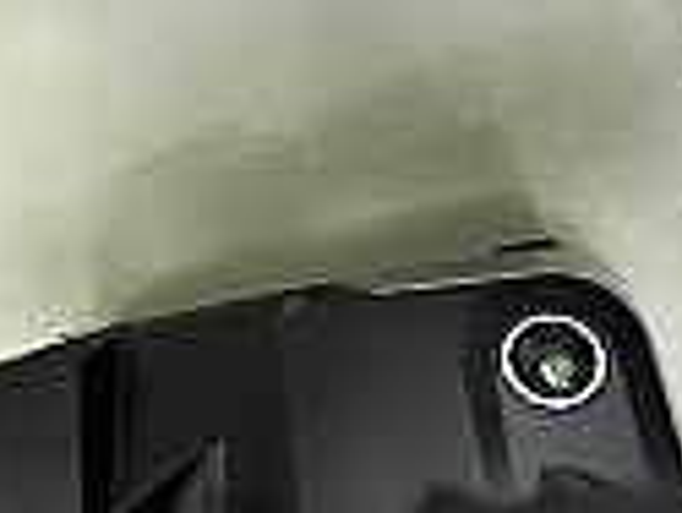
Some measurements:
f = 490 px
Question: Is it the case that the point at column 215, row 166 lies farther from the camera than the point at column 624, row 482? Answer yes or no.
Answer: yes

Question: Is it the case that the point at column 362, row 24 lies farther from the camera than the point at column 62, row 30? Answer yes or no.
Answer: no

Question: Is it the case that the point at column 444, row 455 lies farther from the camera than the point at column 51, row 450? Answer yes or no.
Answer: no

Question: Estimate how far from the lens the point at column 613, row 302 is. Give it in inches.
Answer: 11.6

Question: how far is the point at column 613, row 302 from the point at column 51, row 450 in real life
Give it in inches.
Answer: 17.1

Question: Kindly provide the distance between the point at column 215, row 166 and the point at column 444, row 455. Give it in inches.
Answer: 20.3

